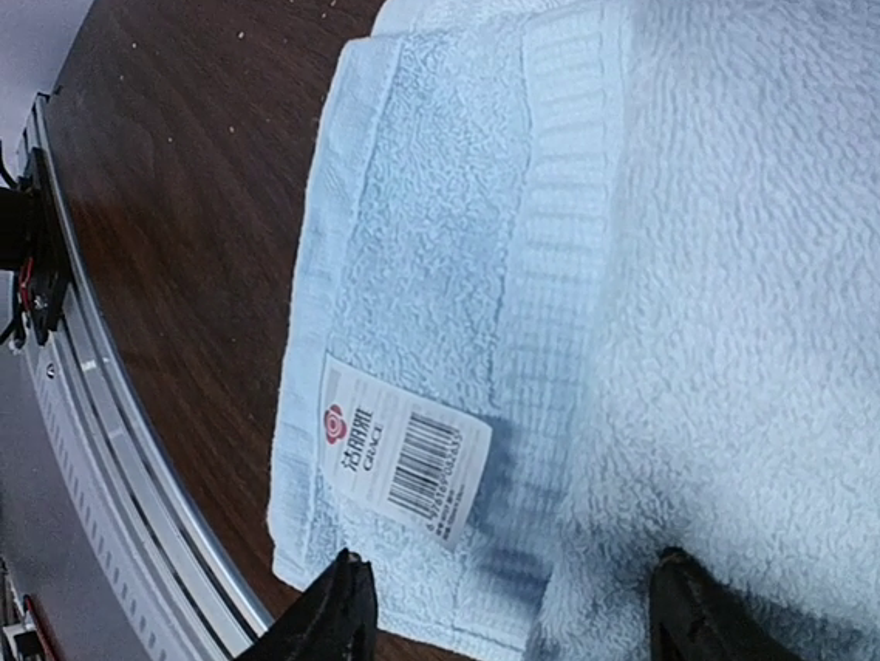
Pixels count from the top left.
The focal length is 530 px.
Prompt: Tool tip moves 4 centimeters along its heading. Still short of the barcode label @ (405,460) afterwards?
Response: no

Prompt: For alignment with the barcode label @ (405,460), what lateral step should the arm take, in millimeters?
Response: Looks like 24 millimeters to the left.

